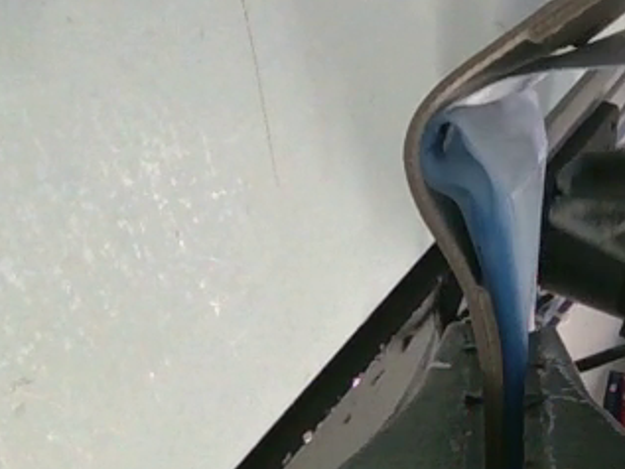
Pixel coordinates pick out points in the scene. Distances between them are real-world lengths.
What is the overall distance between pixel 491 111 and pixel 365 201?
0.213 m

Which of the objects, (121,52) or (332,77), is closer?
(121,52)

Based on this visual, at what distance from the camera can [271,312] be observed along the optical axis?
304mm

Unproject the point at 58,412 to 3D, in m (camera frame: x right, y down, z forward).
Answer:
(-0.063, 0.046, 0.242)

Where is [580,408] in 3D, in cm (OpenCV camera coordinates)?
(3.2, 2.1, 9.7)

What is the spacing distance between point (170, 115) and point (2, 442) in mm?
91

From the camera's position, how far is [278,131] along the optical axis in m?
0.274

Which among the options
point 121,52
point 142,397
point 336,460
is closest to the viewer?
point 121,52

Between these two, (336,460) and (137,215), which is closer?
(137,215)

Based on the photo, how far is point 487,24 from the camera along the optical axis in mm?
362

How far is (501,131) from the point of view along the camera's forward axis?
116 millimetres

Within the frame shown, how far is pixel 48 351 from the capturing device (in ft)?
0.760

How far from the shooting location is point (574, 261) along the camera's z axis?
43.9 cm

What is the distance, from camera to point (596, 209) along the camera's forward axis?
15.1 centimetres

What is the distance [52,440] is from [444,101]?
0.172m

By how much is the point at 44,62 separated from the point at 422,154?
0.118 meters

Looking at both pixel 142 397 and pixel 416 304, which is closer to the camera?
pixel 142 397

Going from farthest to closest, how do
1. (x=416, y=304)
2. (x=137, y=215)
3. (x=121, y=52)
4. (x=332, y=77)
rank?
(x=416, y=304)
(x=332, y=77)
(x=137, y=215)
(x=121, y=52)

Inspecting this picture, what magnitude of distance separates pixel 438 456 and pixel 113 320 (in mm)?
172

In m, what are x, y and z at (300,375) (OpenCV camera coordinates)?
(-0.003, 0.054, 0.334)

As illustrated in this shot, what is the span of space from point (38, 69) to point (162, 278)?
0.242ft

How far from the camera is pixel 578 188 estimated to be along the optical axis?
15.3cm

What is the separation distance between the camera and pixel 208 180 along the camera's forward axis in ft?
0.840
